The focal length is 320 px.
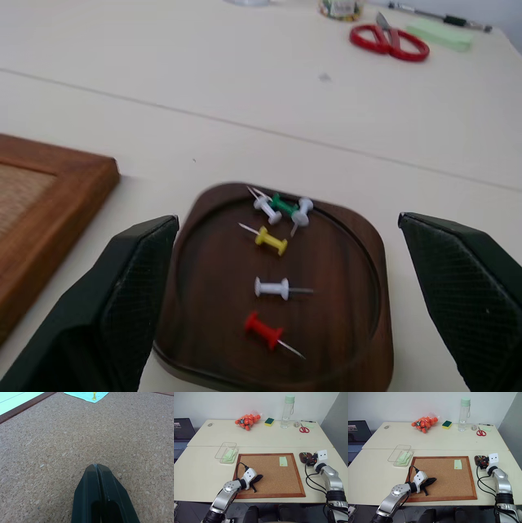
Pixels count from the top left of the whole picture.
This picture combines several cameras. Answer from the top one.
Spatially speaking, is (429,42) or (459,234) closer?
(459,234)

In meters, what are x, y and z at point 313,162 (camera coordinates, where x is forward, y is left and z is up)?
(0.210, -0.037, 0.023)

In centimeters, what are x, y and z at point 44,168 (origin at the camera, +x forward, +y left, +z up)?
(15.8, 10.5, 1.4)

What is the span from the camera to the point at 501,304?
0.061m

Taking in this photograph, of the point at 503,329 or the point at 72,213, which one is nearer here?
the point at 503,329

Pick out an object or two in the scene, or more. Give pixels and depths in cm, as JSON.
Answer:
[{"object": "glossy brown tray", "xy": [343, 269], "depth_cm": 15.3}]

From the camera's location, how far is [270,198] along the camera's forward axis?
0.174 m

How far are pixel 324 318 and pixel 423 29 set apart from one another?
0.430 m

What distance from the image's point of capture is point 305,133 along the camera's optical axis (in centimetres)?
23.1

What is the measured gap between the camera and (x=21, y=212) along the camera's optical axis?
141 mm

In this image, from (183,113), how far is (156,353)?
165 millimetres

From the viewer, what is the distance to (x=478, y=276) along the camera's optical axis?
2.62 inches

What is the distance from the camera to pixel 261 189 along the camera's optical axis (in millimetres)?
179

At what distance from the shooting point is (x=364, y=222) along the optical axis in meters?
0.170

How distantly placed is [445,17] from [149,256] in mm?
572

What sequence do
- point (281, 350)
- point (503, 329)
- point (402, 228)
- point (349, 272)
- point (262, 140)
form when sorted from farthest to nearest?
point (262, 140) > point (349, 272) > point (281, 350) > point (402, 228) > point (503, 329)

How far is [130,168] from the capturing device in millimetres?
185

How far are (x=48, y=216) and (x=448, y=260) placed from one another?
151 mm
